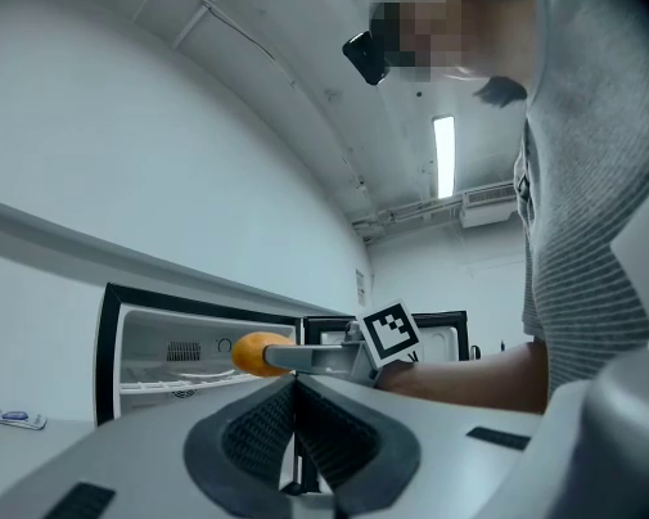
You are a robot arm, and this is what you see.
please estimate depth for pixel <365, 360>
Report lengths in cm. Answer: The depth is 20.4 centimetres.
please estimate depth for pixel <239, 263>
Report lengths in cm. Answer: The depth is 118.8 centimetres.
please estimate depth for pixel <453, 204>
Report lengths in cm. Answer: The depth is 298.4 centimetres.
please estimate depth for pixel <199, 339>
Report lengths in cm. Answer: The depth is 42.1 centimetres.
please estimate depth for pixel <441, 283>
Report lengths in cm. Answer: The depth is 313.7 centimetres.
please estimate depth for pixel <202, 170>
Report lengths in cm. Answer: The depth is 104.6 centimetres.
